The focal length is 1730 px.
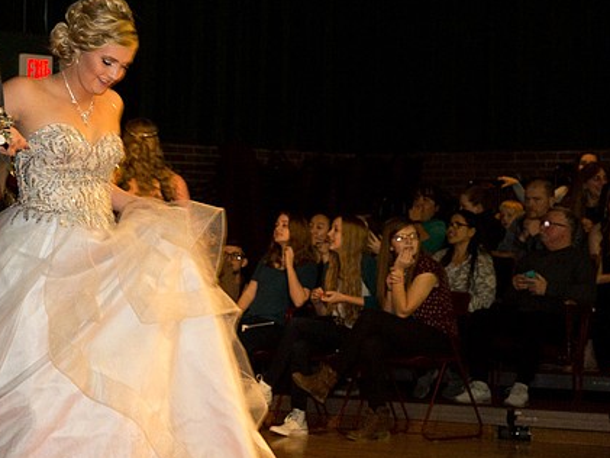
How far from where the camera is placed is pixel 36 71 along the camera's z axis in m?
10.2

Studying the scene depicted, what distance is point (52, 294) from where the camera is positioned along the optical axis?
4.52 metres

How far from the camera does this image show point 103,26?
4.66m

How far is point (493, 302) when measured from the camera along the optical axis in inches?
389

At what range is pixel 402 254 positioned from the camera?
914cm

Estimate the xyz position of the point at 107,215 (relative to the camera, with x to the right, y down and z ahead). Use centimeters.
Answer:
(-55, -4, 483)

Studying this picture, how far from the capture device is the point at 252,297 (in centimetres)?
1002

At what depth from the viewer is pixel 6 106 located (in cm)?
482

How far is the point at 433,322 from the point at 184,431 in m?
4.63

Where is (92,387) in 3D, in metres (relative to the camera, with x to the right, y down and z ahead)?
(-0.54, 0.40, 4.41)

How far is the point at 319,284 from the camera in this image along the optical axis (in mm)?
10083

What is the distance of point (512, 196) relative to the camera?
11724 mm

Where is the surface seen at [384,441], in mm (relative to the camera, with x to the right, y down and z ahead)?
(410, 1097, 9012)
